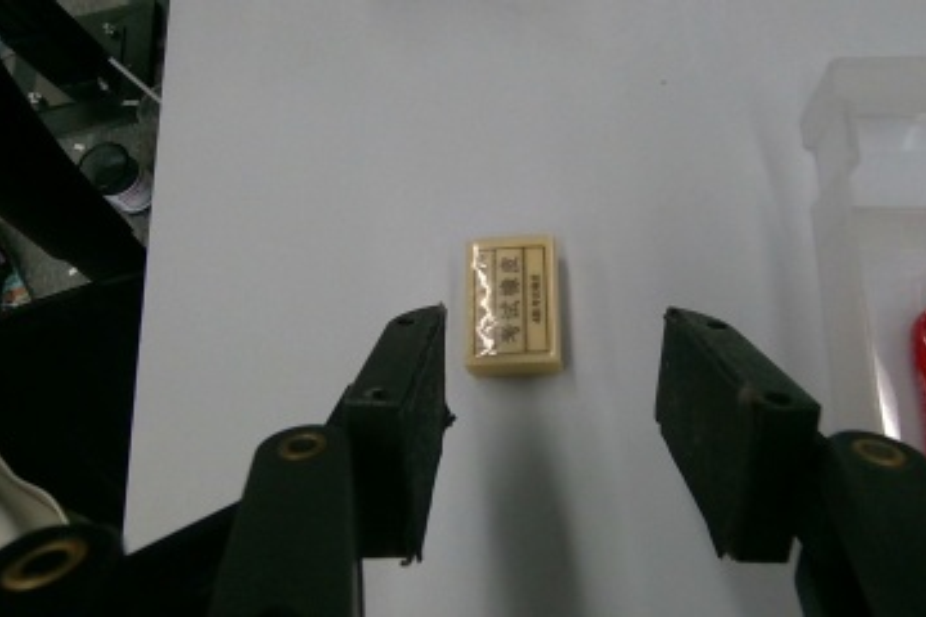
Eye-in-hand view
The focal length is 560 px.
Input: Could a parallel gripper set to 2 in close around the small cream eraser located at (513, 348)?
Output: yep
